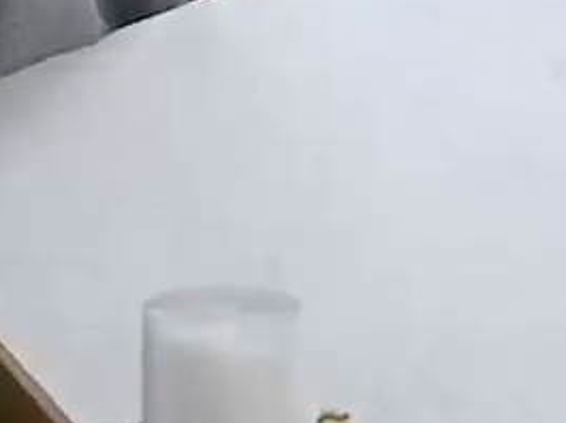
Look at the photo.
Operator: If you measured from the camera, would the surface at (x=82, y=353) or the surface at (x=35, y=210) be closer?
Robot: The surface at (x=82, y=353)
Operator: Say whether the surface at (x=509, y=225) sits closer to the lens than the surface at (x=97, y=73) does. Write 1 for yes and 0 for no.
Robot: 1
